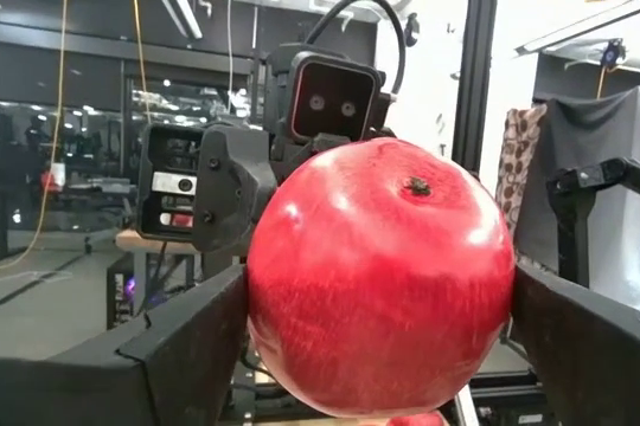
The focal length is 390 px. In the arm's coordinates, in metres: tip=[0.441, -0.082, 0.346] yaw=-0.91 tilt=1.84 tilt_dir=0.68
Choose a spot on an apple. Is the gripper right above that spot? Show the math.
Apple: at (381, 278)
Where the gripper would land: (377, 283)
Offset right in the picture ~ -0.001 m
Offset up in the picture ~ -0.023 m
Picture right, in the arm's axes = (cos(yaw), sin(yaw)) = (cos(-0.91), sin(-0.91)) = (0.614, -0.790)
Picture up, in the arm's axes = (-sin(yaw), cos(yaw)) = (0.790, 0.614)
Move = offset right * picture right + offset up * picture up = -0.001 * (0.614, -0.790) + (-0.023) * (0.790, 0.614) = (-0.019, -0.013) m
New position = tip + move = (0.441, -0.082) + (-0.019, -0.013) = (0.422, -0.095) m
Length of the move = sqrt((-0.019)**2 + (-0.013)**2) = 0.023 m
Lined up (within 0.02 m)? 0.023 >= 0.02, so no
